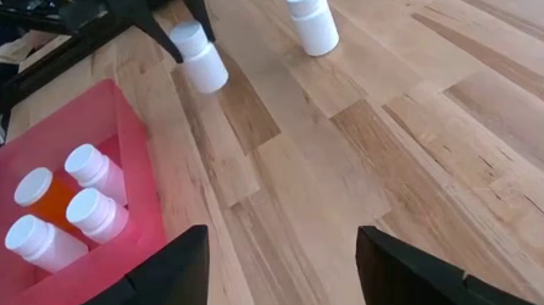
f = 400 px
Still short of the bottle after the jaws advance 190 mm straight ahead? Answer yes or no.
yes
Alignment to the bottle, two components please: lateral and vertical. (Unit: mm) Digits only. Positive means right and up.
[-60, 17]
